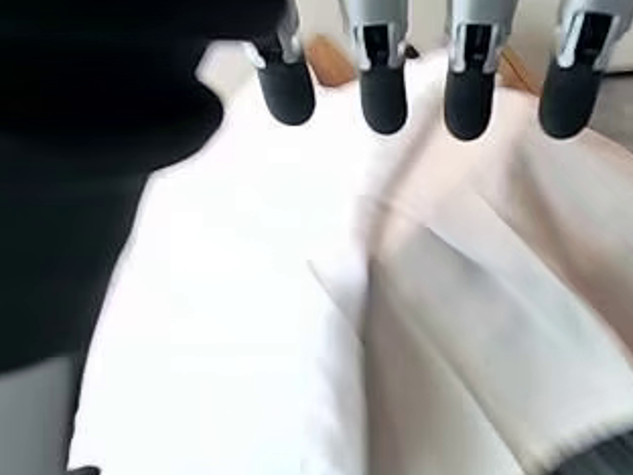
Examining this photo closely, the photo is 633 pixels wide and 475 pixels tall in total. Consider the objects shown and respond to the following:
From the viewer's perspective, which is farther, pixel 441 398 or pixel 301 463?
pixel 441 398

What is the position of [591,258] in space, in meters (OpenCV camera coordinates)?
(0.255, 0.020, 0.568)

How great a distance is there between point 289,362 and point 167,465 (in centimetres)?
14.3

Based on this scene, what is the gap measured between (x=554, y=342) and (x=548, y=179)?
15.0 cm

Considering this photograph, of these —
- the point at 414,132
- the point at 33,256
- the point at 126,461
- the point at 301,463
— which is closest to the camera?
the point at 33,256

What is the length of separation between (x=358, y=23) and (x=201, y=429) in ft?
1.590

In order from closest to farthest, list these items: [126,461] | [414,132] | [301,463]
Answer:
1. [301,463]
2. [126,461]
3. [414,132]

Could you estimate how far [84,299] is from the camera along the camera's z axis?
0.070 m

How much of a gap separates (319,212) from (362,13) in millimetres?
470

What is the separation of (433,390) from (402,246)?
14.3cm

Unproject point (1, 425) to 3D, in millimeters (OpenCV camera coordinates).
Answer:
(-30, 18, 67)

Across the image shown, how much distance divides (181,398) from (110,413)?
0.074 metres

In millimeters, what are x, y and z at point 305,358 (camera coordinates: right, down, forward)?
(-8, 101, 542)

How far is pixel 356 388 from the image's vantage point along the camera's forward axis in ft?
1.784

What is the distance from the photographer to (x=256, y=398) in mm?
553

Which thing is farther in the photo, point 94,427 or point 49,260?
point 94,427

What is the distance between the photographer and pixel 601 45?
0.130 m

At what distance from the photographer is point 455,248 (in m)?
0.564

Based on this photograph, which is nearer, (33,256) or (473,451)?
(33,256)

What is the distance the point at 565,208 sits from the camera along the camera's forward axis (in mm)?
565

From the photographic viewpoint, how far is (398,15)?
14.9cm

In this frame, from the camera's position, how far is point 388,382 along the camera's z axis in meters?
0.589

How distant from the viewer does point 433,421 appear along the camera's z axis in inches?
23.62
